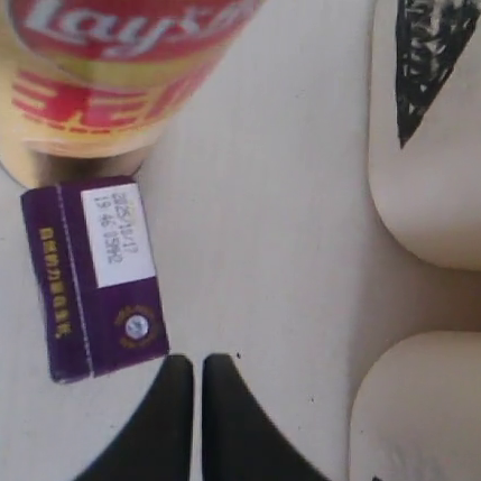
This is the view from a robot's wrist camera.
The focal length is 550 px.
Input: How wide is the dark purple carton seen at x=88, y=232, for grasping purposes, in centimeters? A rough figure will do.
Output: 3
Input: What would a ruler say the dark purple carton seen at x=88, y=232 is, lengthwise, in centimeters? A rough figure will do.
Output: 5
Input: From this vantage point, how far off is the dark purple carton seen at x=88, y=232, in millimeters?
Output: 140
